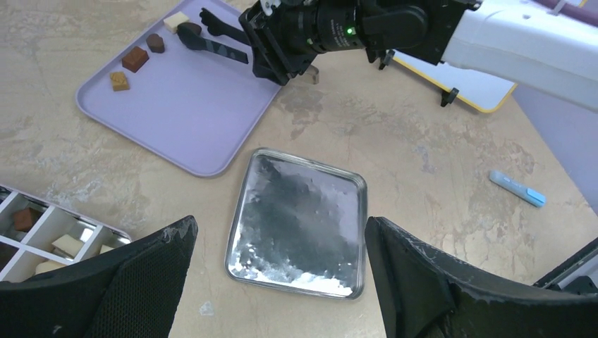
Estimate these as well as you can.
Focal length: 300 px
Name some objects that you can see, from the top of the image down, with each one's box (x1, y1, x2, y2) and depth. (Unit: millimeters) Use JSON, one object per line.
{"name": "purple tray", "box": [75, 0, 280, 177], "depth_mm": 443}
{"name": "beige block", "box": [164, 12, 190, 34], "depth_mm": 479}
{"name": "black spoon", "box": [177, 23, 248, 64], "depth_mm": 456}
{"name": "brown cube", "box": [146, 34, 165, 54], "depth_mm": 454}
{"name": "brown cube", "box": [122, 46, 149, 73], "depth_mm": 436}
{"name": "brown cube", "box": [109, 72, 130, 92], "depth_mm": 412}
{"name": "silver metal tray", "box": [225, 149, 367, 299], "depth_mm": 421}
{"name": "blue highlighter", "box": [489, 170, 546, 208], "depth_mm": 569}
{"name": "white compartment box", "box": [0, 187, 131, 282], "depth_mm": 279}
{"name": "brown cube", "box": [13, 208, 42, 232], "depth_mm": 299}
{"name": "beige block", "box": [52, 234, 84, 258], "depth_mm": 310}

